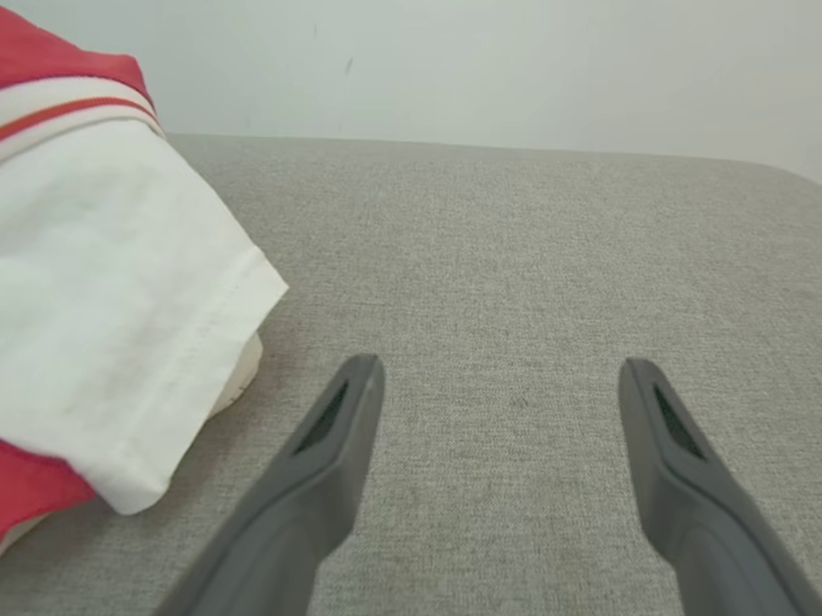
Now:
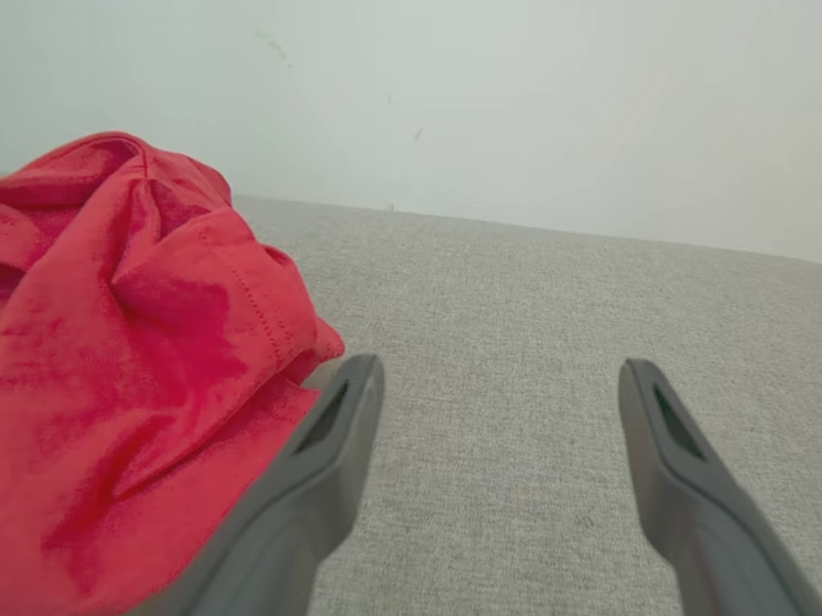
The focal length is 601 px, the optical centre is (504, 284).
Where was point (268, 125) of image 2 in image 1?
[193, 65]
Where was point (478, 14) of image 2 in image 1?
out of view
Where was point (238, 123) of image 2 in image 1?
[160, 65]
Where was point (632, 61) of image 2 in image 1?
out of view
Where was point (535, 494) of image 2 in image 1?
[470, 381]
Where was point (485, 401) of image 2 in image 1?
[418, 301]
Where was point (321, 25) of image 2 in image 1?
out of view
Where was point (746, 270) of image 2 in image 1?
[687, 170]
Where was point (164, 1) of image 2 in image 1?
out of view
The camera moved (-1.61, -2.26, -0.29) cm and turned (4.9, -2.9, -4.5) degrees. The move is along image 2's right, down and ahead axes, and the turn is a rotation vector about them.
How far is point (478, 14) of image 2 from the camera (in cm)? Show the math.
In image 1: out of view, so can't triangulate
Depth by eye: about 60.4 cm
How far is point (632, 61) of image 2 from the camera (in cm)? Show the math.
In image 1: out of view, so can't triangulate
Depth by eye: about 62.2 cm
